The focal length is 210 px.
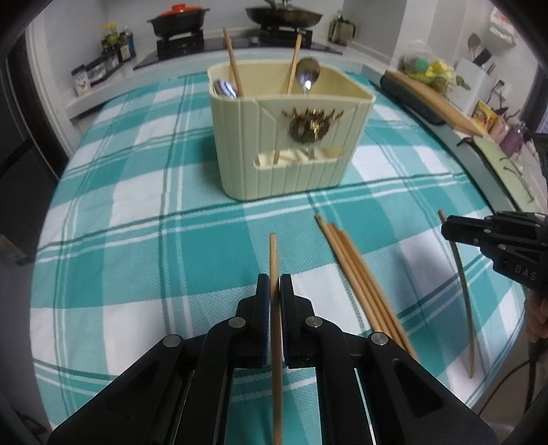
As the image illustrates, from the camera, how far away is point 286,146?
0.183 m

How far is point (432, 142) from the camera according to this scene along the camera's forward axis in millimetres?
376

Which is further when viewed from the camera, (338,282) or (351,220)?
(351,220)

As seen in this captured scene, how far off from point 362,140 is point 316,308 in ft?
0.961

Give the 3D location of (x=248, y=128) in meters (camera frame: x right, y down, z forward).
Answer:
(-0.019, -0.079, 0.158)

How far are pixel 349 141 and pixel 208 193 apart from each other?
0.169 meters

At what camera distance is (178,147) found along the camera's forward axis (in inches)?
11.19

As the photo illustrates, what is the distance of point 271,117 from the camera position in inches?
6.00

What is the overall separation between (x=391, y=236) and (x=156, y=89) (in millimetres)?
629

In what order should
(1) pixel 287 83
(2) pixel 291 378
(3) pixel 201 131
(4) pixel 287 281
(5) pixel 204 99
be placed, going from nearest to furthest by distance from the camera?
1. (4) pixel 287 281
2. (2) pixel 291 378
3. (1) pixel 287 83
4. (3) pixel 201 131
5. (5) pixel 204 99

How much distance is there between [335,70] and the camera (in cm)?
20.6

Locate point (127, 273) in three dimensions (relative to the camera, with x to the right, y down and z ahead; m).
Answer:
(-0.151, 0.049, 0.180)

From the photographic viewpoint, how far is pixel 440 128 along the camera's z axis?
0.353 m

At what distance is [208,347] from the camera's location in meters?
0.065

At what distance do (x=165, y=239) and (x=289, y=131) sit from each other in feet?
0.536

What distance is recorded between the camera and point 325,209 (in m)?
0.238

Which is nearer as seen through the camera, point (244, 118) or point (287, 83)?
point (244, 118)

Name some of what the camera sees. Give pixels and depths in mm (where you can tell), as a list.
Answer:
- cream ribbed plastic holder (291, 137): 175 mm
- slim tan chopstick (273, 253)
